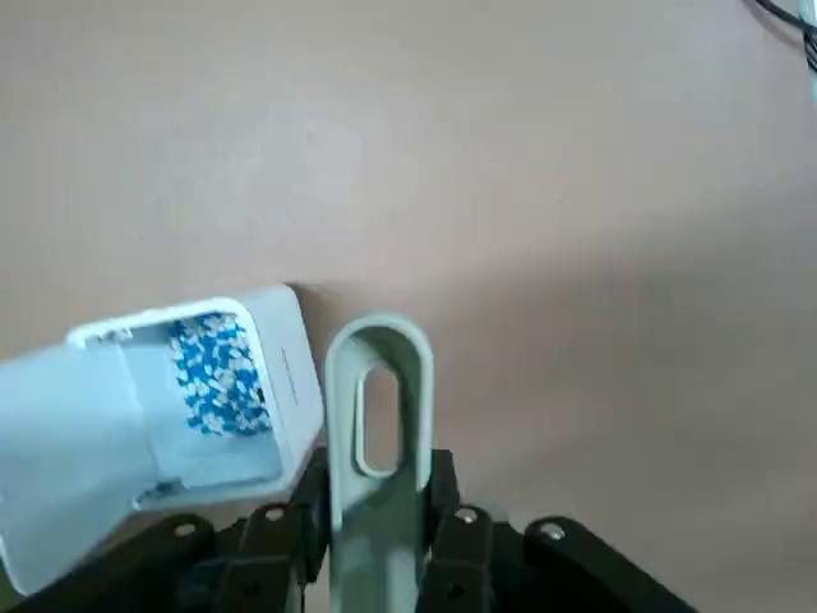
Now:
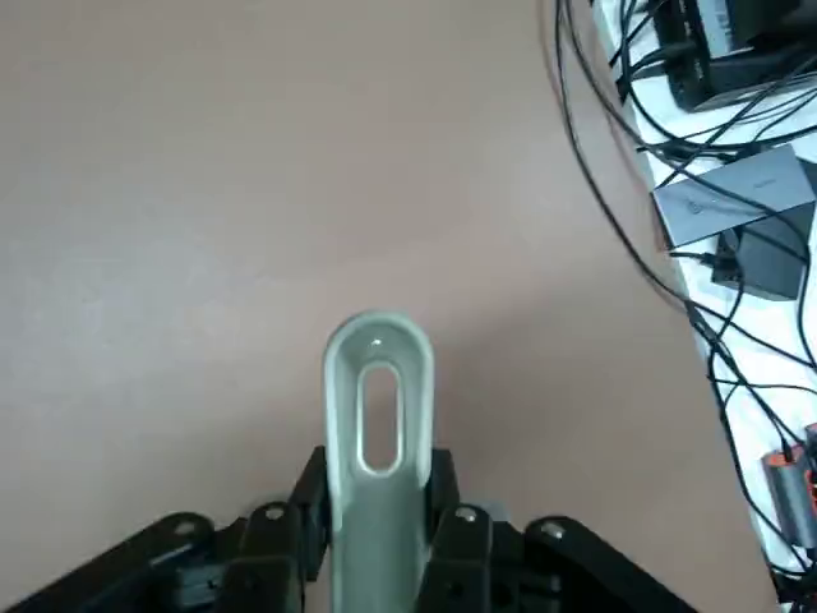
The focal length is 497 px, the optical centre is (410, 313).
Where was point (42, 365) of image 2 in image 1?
[88, 116]
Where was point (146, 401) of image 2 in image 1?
[172, 151]
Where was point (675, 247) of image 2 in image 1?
out of view
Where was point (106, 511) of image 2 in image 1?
[150, 249]
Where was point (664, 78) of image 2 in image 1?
out of view
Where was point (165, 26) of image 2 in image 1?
out of view
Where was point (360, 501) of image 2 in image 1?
moved
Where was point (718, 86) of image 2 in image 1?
out of view
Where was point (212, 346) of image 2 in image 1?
[224, 97]
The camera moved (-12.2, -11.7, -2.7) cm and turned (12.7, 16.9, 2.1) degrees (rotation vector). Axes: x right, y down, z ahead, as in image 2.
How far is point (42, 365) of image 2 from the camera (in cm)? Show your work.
In image 1: (88, 116)
Lens distortion: small
Corrected for the turn = (88, 116) rotated by (-12.7, -16.9, -2.1) degrees = (-149, 215)
Shift in x = -149 − 42 = -191 px
Pixels from centre = -149 − 410 = -559 px
Depth = (focal length × move right − pixels from centre × move ahead) ÷ shift = (497 × (-12.2) − (-559) × (-2.7)) ÷ (-191) = (-6063.4 − 1509.3) ÷ (-191) = -7572.7 ÷ (-191) = 39.6 cm
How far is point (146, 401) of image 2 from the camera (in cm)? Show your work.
In image 1: (172, 151)
Lens distortion: small
Corrected for the turn = (172, 151) rotated by (-12.7, -16.9, -2.1) degrees = (-31, 259)
Shift in x = -31 − 146 = -177 px
Pixels from centre = -31 − 410 = -441 px
Depth = (focal length × move right − pixels from centre × move ahead) ÷ shift = (497 × (-12.2) − (-441) × (-2.7)) ÷ (-177) = (-6063.4 − 1190.7) ÷ (-177) = -7254.1 ÷ (-177) = 41.0 cm
